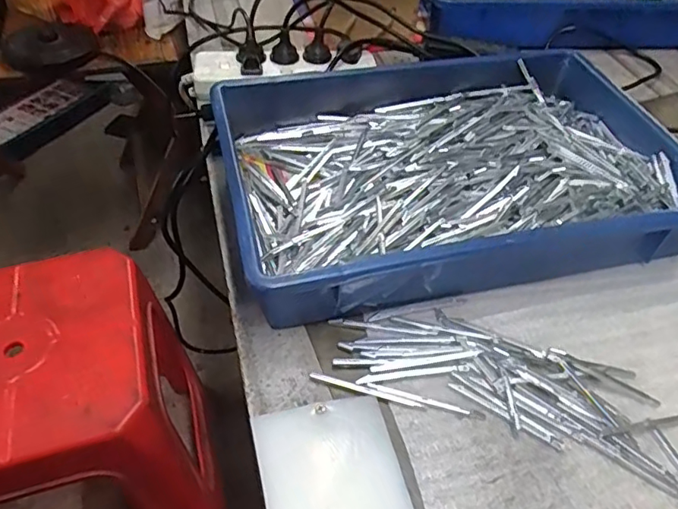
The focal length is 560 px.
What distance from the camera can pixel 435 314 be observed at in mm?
471

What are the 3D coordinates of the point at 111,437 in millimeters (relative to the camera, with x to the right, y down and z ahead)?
(-230, 185, 560)

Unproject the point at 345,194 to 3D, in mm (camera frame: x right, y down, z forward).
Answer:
(6, -58, 538)

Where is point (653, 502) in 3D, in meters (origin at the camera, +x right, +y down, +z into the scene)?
(0.212, 0.167, 0.375)

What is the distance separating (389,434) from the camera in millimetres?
399

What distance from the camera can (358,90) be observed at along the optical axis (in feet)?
2.004

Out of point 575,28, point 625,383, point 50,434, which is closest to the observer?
point 625,383

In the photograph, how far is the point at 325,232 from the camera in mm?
494

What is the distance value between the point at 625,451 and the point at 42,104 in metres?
1.692

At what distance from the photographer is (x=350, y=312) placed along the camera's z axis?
468 millimetres

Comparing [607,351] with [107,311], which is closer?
[607,351]

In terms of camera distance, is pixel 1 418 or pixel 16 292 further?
pixel 16 292

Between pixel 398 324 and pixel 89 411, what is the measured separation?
0.347 meters

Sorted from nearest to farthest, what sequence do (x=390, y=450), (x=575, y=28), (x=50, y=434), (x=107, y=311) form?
(x=390, y=450) → (x=50, y=434) → (x=107, y=311) → (x=575, y=28)

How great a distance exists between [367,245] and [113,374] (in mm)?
324

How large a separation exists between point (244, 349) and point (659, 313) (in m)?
0.354

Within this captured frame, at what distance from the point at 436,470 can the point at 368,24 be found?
585 millimetres

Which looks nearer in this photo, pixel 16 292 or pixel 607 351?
pixel 607 351

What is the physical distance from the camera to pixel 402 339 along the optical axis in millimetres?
452

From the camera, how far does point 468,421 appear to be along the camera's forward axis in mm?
410

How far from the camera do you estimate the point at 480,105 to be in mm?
608

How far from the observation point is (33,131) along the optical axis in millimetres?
1424

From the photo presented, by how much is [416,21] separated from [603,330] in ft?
1.697
